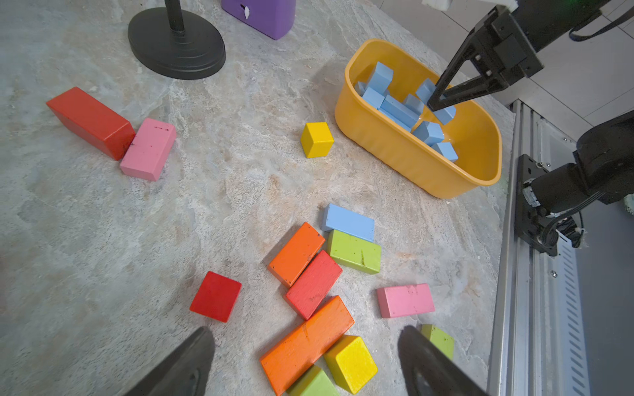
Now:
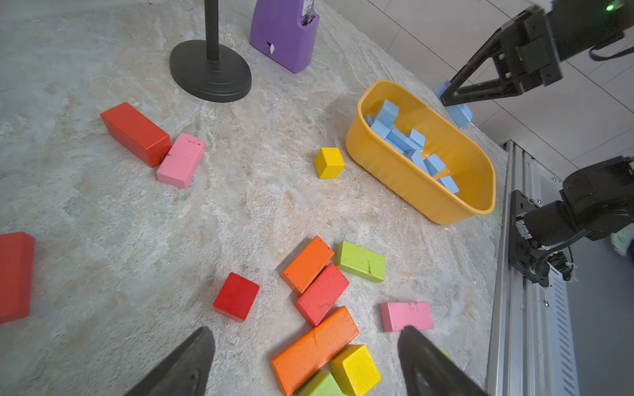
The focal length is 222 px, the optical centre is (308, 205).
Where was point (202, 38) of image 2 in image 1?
[164, 4]
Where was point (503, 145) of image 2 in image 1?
[510, 105]
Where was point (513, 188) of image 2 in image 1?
[520, 152]
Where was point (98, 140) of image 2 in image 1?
[52, 133]
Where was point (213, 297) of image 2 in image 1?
[192, 298]
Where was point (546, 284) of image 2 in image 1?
[554, 253]
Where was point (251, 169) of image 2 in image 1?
[230, 153]
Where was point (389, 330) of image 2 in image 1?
[387, 316]
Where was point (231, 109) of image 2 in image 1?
[204, 86]
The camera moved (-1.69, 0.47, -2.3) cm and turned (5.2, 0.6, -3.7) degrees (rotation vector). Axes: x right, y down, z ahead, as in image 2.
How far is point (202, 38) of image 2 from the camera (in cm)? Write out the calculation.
In image 1: (164, 4)
Lens distortion: small, but non-square pixels can throw off triangulation
Depth by eye: about 35.8 cm
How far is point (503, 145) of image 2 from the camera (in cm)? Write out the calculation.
In image 1: (510, 105)
Lens distortion: small
Corrected for the turn = (510, 105) rotated by (-5.2, -0.6, 3.7) degrees = (504, 142)
Disparity in y = 142 - 145 = -3 px, too small to triangulate
Depth by eye: about 58.3 cm
